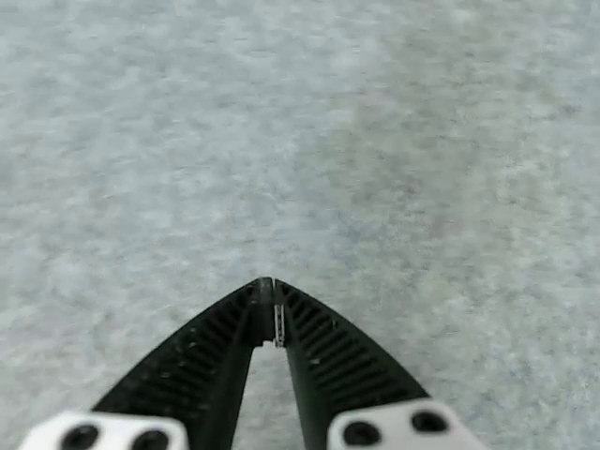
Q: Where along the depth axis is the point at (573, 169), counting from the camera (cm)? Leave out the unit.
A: 24.9
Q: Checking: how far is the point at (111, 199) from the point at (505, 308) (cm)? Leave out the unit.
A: 22.3
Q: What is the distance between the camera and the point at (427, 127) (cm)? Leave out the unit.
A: 24.0
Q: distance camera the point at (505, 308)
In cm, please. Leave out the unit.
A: 24.1
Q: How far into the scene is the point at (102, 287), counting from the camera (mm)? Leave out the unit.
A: 218
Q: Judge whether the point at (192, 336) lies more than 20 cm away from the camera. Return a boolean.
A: false
